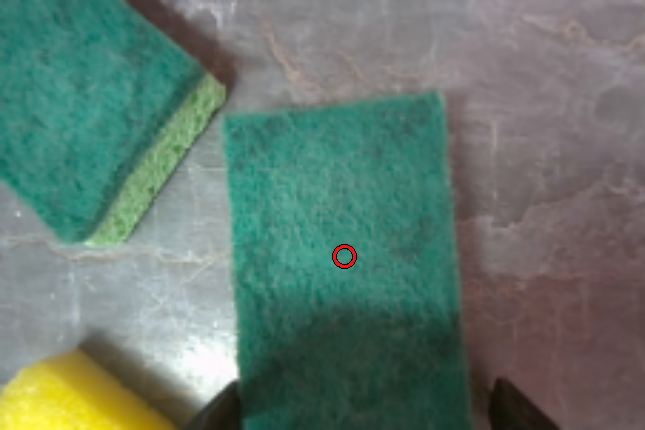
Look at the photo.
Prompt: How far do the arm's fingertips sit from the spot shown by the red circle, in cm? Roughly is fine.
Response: 5

